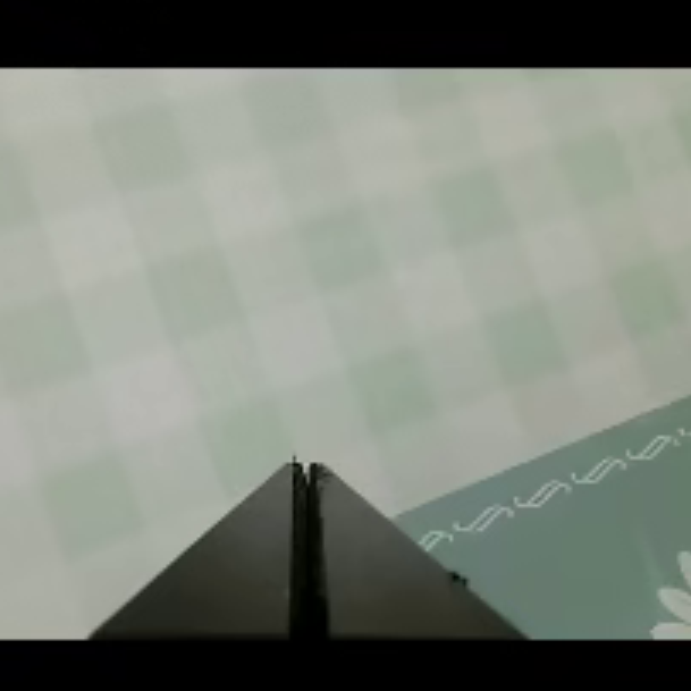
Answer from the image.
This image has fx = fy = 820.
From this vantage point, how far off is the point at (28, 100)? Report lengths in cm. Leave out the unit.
39.9
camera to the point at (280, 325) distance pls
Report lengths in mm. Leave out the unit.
410
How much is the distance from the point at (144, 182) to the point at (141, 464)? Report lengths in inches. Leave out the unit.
5.5
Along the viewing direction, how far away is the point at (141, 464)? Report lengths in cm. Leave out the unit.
38.2
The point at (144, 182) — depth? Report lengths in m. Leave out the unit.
0.406
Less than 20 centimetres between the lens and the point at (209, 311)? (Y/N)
N
